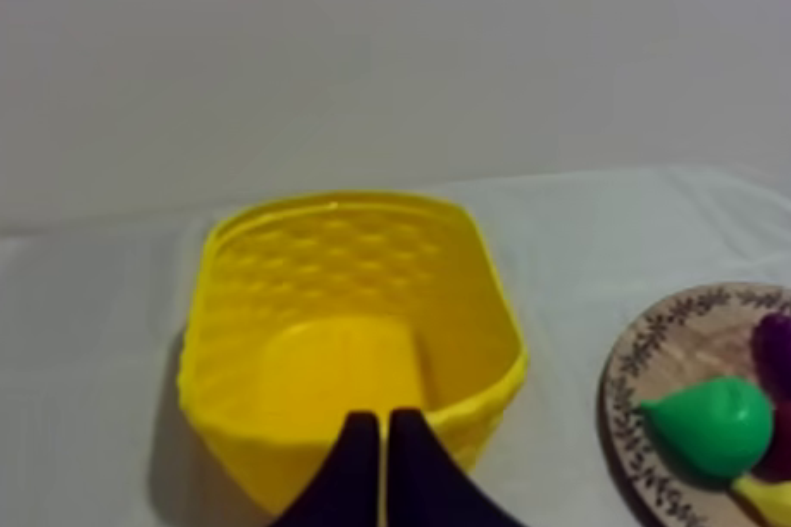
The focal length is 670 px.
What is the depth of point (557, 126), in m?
0.706
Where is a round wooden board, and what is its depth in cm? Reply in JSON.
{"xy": [681, 345], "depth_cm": 50.2}
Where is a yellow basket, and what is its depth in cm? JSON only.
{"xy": [350, 319], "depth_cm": 54.8}
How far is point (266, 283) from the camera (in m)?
0.516
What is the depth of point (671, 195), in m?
0.700
